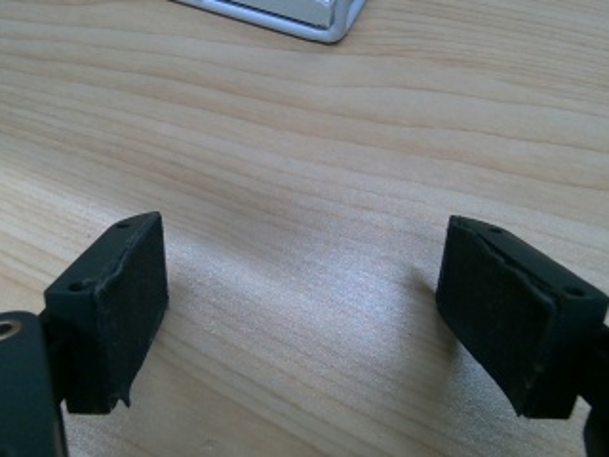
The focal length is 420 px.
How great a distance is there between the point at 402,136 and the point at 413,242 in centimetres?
3.7

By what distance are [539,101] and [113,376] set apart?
0.151 meters

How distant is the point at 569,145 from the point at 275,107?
0.094 meters

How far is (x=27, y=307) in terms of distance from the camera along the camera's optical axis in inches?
3.85

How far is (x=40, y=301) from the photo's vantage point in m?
0.099

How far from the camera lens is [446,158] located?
13.0 centimetres

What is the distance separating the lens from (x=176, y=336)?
0.322 feet

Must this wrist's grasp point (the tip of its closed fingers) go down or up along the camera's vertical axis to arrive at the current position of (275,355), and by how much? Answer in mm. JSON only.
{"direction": "down", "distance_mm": 24}

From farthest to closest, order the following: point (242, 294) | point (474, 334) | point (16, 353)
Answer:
1. point (242, 294)
2. point (474, 334)
3. point (16, 353)

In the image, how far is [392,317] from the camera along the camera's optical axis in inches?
4.15

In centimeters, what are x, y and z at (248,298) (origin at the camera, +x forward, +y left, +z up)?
(10.4, 1.4, -1.8)

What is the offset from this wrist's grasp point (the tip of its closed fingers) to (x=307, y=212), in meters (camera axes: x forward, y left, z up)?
(0.005, -0.001, 0.011)

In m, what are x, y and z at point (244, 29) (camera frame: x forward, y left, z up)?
(0.152, 0.022, 0.074)

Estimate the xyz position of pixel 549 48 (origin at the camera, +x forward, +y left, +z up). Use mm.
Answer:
(159, -89, 66)

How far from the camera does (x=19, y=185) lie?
11.4 centimetres

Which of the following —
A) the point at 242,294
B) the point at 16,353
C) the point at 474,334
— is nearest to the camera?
the point at 16,353

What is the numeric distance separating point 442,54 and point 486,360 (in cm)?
11.6

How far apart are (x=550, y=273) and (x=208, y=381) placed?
0.072m

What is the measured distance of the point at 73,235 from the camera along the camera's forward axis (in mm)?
108

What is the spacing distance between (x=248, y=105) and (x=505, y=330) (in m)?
0.099

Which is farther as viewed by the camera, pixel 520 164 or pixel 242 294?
pixel 520 164

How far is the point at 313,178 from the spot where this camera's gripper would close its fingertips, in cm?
2.4

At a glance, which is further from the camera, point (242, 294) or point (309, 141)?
point (309, 141)

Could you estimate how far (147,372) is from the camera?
9.4 cm

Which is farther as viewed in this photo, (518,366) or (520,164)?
(520,164)

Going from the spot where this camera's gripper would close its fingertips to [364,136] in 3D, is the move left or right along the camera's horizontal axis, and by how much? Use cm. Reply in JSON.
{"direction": "right", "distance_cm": 1.9}

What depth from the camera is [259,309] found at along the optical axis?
0.103 meters
